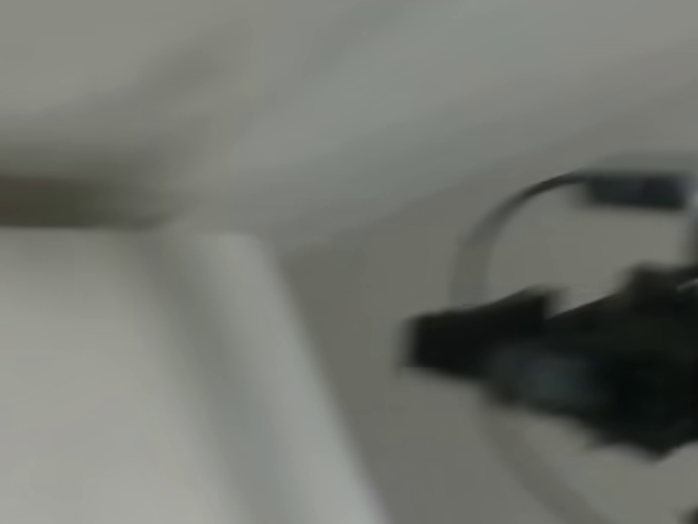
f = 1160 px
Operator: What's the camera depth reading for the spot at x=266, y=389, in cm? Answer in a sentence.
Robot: The distance between the lens and the spot at x=266, y=389 is 87.4 cm.
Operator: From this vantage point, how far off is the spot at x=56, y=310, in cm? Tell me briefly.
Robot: The depth at the spot at x=56, y=310 is 64.8 cm.
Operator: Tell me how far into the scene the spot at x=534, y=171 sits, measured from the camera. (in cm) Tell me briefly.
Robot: The depth of the spot at x=534, y=171 is 106.4 cm.
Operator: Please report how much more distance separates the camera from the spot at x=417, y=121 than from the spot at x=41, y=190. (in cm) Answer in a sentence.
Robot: Subtracting the depth of the spot at x=41, y=190 from that of the spot at x=417, y=121 gives 15.0 cm.
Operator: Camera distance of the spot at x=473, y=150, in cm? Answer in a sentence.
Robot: Along the camera's viewing axis, the spot at x=473, y=150 is 97.1 cm out.
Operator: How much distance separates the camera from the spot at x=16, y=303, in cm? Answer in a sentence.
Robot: In this image, the depth of the spot at x=16, y=303 is roughly 61.5 cm.
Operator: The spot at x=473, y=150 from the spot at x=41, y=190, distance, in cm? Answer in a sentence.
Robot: The 3D distance between the spot at x=473, y=150 and the spot at x=41, y=190 comes to 41.4 cm.
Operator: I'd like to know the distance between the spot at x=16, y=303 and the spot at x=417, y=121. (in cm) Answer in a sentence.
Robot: Measured in 3D, the distance from the spot at x=16, y=303 to the spot at x=417, y=121 is 32.5 cm.
